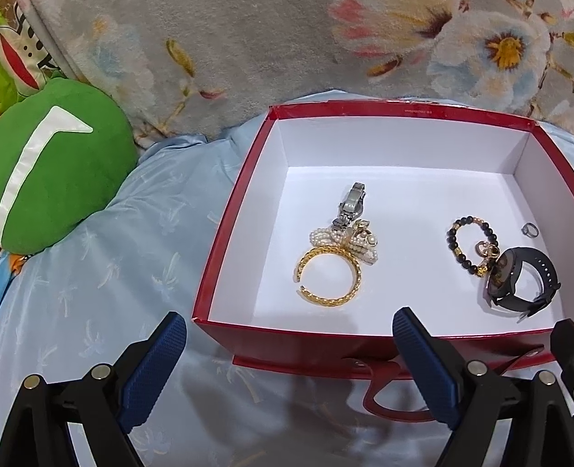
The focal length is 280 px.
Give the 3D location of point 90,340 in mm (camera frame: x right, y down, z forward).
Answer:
(-213, 117, 234)

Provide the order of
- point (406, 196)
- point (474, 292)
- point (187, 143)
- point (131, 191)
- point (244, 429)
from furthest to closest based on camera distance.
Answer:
point (187, 143) → point (131, 191) → point (406, 196) → point (474, 292) → point (244, 429)

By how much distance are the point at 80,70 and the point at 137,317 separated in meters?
0.456

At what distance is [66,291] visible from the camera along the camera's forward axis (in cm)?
28.6

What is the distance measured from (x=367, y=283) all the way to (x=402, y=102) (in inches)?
7.52

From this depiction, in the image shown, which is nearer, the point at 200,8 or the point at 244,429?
the point at 244,429

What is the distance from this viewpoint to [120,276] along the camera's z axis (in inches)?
11.40

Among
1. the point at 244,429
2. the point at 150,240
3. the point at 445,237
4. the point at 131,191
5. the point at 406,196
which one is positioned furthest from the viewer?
the point at 131,191

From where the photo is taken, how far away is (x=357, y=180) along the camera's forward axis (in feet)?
1.052

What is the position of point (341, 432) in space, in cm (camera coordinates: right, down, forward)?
(3.9, 14.3, 16.3)

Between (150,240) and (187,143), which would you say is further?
(187,143)

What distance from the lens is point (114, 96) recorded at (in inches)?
15.58

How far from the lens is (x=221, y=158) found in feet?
1.255

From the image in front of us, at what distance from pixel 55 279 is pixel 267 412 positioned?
13.88 inches

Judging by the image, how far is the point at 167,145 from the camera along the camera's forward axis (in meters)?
0.461

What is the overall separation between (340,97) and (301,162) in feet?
0.409

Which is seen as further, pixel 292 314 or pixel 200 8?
pixel 200 8

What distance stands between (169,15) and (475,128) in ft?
1.363

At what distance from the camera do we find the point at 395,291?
22.8 centimetres

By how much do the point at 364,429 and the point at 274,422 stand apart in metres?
0.066

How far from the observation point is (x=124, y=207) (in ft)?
1.237

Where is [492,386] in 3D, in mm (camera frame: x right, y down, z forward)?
(57, 42, 53)

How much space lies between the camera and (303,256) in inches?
10.23
